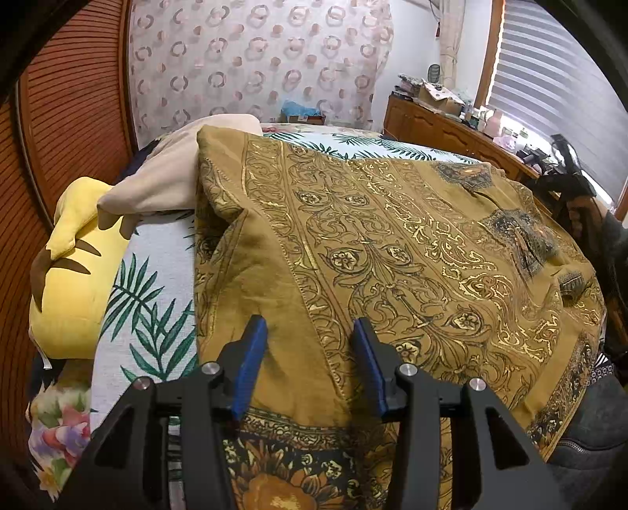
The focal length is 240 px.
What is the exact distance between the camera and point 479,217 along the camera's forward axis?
0.736 ft

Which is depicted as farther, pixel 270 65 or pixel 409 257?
pixel 270 65

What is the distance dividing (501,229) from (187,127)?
403mm

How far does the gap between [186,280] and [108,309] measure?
0.208ft

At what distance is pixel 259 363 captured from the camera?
0.303ft

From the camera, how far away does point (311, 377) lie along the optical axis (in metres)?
0.105

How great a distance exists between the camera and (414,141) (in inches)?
69.96

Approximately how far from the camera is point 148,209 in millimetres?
171

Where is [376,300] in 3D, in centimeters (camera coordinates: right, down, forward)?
(3.9, 2.4, 13.9)

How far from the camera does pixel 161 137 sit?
1023 millimetres

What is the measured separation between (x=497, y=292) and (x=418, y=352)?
0.088m

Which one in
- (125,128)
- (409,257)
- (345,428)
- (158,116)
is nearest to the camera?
(345,428)

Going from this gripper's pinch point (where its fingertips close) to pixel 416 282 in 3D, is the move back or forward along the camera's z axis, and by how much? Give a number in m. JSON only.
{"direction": "forward", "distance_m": 0.022}

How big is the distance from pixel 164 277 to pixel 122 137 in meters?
1.169

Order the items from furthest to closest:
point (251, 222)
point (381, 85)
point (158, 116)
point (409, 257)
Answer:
point (381, 85), point (158, 116), point (409, 257), point (251, 222)

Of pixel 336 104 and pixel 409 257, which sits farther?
pixel 336 104

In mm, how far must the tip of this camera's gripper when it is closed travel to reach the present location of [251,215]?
72

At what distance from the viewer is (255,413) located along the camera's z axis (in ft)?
0.294

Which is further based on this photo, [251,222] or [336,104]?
[336,104]

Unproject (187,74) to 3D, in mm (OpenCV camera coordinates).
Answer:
(-1004, -1492, 1298)

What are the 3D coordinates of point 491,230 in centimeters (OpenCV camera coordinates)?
(19.3, -3.2, 20.6)

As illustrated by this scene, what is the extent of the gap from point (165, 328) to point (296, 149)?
0.202 m

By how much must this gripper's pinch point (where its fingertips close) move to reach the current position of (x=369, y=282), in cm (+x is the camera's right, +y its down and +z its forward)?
(3.6, -2.1, 1.8)

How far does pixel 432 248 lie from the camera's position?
0.182 metres

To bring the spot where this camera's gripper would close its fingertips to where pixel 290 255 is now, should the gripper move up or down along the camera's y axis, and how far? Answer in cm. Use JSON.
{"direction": "up", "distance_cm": 3.8}

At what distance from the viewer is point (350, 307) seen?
0.134 meters

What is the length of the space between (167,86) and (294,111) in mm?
1128
